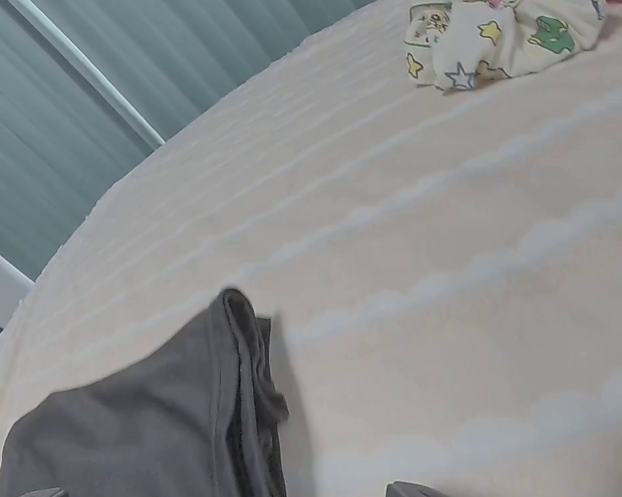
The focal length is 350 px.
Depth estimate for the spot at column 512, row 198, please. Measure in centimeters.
Its depth is about 18.4 centimeters.

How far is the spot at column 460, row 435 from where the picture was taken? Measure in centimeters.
I'd estimate 11.3 centimeters.

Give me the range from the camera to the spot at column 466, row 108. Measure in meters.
Approximately 0.271 meters.

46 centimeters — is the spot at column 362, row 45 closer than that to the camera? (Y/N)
N

